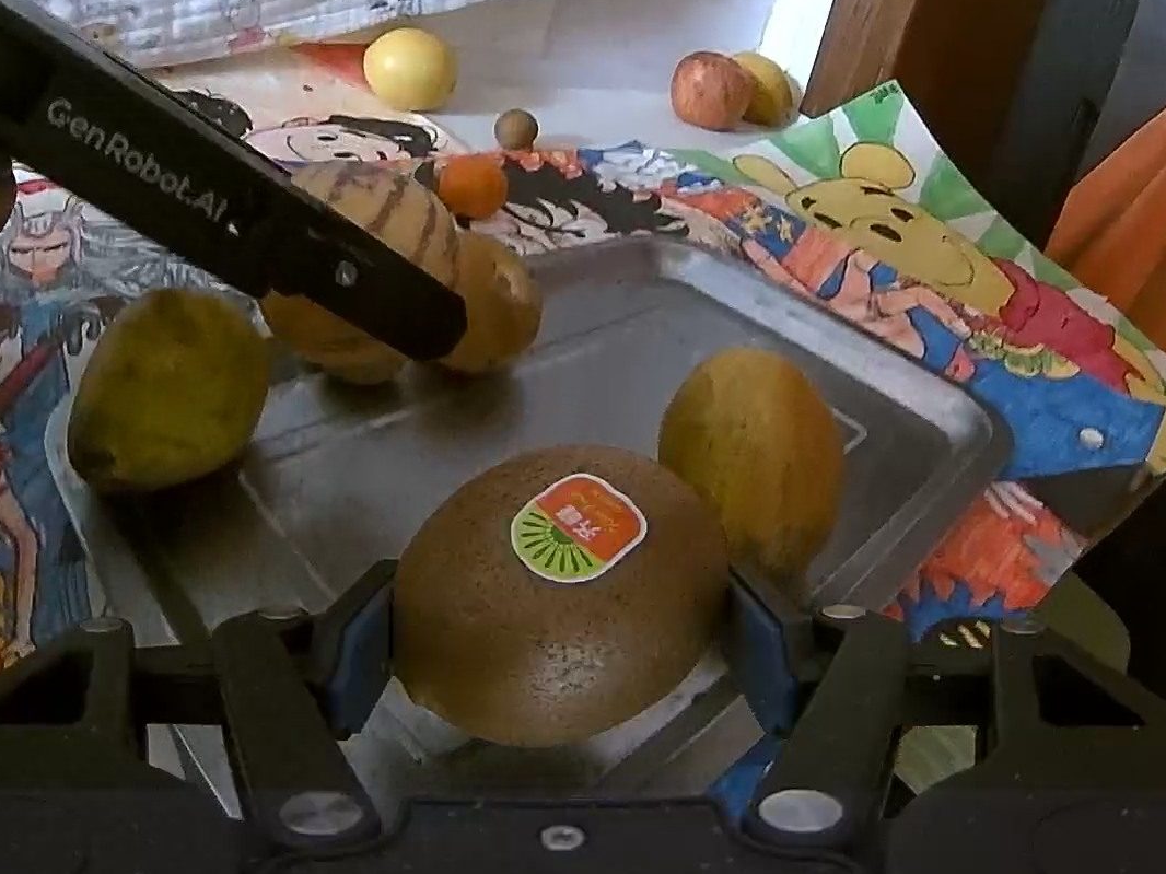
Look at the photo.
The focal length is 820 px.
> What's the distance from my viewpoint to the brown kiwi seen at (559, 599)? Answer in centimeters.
11.1
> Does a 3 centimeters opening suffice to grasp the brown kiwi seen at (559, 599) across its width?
no
